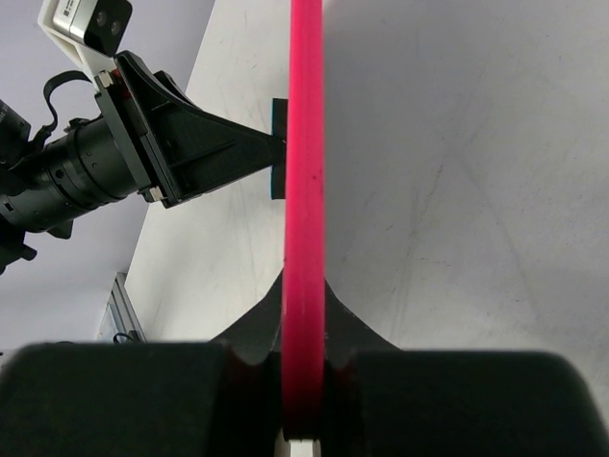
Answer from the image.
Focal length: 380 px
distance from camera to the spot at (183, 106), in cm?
24.3
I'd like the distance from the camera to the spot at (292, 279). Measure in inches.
2.8
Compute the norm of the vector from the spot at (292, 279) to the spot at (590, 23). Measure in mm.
232
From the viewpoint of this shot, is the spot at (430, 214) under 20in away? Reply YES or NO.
YES
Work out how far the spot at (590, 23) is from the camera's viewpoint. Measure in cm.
19.8
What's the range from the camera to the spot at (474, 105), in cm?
23.9
